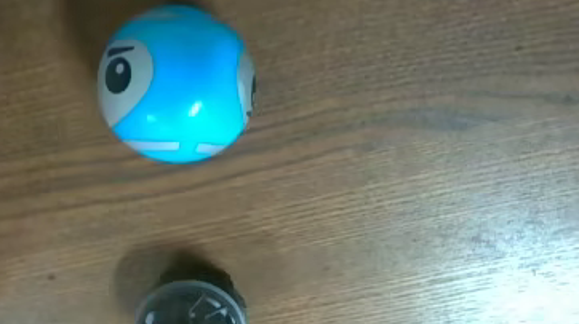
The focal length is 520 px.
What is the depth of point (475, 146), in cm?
24.1
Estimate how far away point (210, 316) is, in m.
0.236
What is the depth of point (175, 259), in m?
0.256
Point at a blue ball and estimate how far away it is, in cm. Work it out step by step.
Position in the image: (175, 64)
Opposite edges: (98, 84), (255, 84)
Size in the image = 255 - 98 = 157 px
Real size ~ 5.7 cm
Distance from the camera = focal length * real size / size in the image = 520 * 5.7 / 157 = 18.9 cm
